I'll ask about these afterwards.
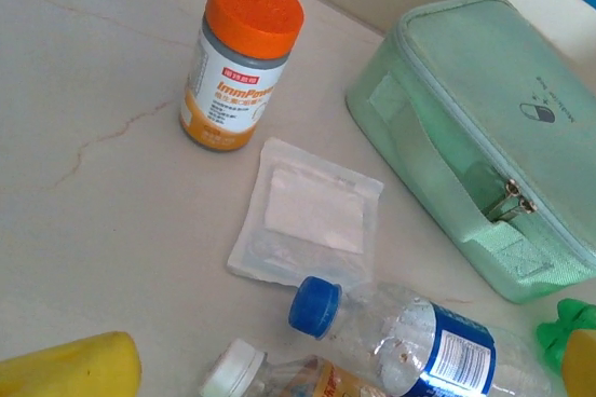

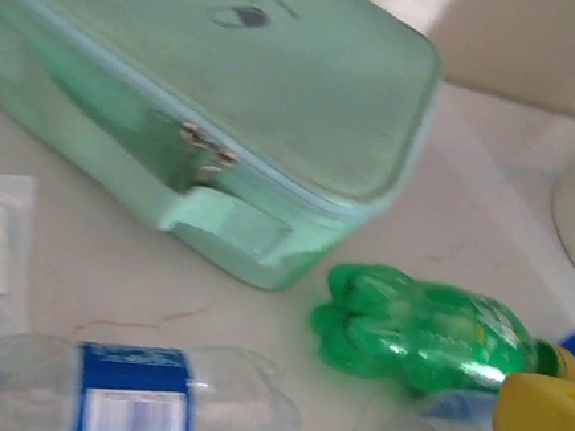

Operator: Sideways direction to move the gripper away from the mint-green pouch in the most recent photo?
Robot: right
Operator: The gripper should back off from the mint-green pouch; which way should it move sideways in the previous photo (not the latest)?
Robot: left
